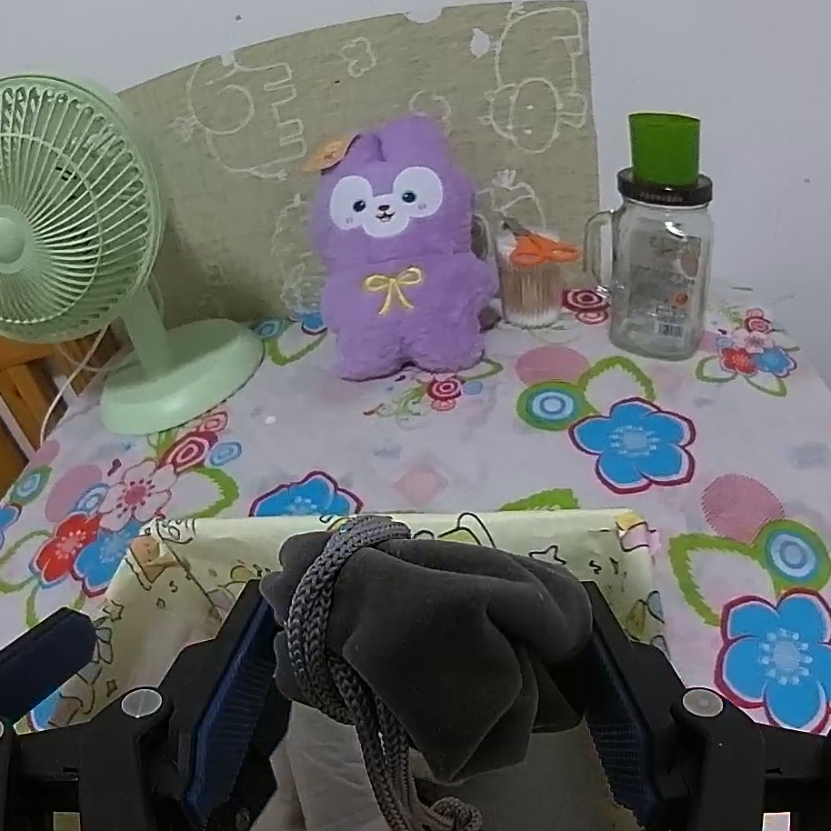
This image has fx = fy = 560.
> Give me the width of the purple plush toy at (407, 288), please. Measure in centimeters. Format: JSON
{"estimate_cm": 11.9}
